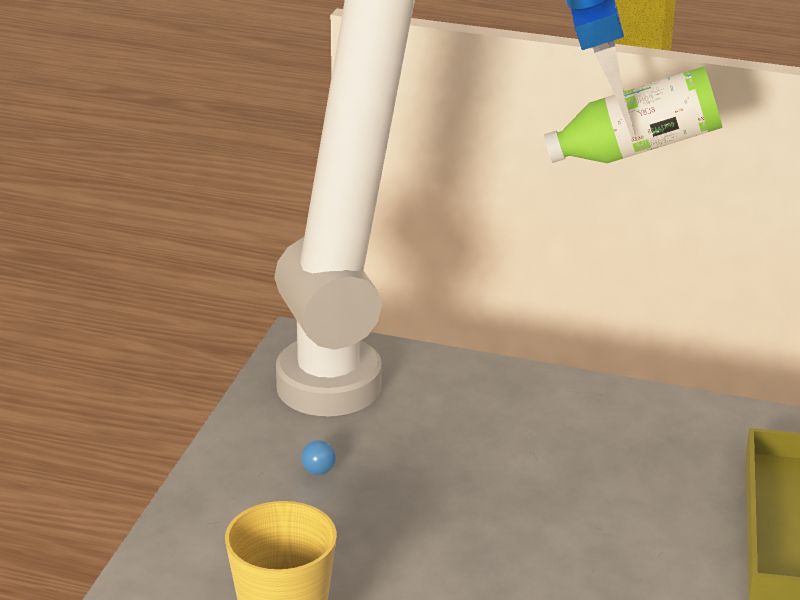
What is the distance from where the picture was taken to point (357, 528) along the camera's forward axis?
161.5 cm

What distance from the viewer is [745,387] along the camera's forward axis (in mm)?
2044

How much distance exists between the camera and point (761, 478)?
1.678m

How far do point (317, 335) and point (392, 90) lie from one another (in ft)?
0.818

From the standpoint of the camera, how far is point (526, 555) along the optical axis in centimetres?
158.5

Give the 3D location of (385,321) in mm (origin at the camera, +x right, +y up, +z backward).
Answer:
(-17, -26, -2148)

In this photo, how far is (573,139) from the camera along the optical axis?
5.798 ft

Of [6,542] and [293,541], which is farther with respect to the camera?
[6,542]

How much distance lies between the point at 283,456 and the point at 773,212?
60.6 centimetres

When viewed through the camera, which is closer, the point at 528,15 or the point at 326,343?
the point at 326,343

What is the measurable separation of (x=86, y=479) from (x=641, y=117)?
1.383m

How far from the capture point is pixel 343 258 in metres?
1.693

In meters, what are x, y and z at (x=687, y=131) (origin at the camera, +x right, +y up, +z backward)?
(0.280, 0.164, -1.748)

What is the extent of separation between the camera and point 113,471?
284.2 centimetres

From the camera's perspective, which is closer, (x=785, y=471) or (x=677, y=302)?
(x=785, y=471)

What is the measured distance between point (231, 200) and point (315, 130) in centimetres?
35.6

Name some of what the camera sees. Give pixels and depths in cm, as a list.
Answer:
- bottle [649,117]: 174.1 cm

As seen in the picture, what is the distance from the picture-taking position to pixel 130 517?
2744 mm
